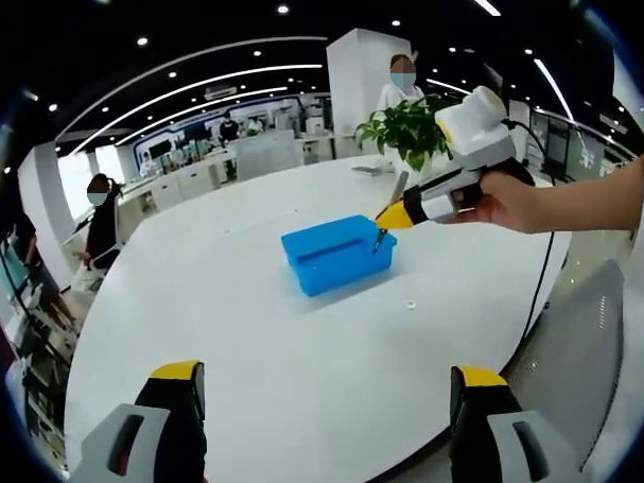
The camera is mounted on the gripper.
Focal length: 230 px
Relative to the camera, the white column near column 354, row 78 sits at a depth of 95.0 inches.
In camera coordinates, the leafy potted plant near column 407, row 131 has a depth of 24.8 inches.
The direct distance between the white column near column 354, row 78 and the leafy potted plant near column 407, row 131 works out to 101.5 inches.
